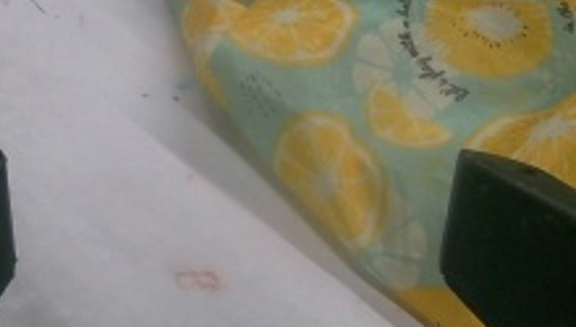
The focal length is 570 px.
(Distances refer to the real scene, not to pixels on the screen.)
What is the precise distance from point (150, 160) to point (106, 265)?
0.170 ft

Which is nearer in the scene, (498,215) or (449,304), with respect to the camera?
(498,215)

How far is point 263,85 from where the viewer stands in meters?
0.21

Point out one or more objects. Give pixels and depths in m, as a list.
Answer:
- fruit-print bag [477, 71]: 0.222 m

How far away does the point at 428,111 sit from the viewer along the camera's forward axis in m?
0.21

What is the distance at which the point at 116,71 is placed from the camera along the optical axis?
0.781 feet

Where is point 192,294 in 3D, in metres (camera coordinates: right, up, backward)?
(-0.029, -0.040, -0.170)

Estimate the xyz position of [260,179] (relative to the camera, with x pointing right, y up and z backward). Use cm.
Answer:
(-1.1, -0.6, -22.2)

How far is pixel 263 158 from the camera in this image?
215mm

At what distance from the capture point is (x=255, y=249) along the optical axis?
7.64 inches

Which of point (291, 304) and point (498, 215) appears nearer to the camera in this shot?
point (498, 215)

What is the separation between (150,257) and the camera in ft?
0.57

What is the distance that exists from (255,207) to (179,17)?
4.50 inches

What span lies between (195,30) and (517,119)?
12.7 centimetres

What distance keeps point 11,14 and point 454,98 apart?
18.9 cm

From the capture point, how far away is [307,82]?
20.8 cm

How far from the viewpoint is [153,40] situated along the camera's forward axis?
268mm

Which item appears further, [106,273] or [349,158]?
[349,158]
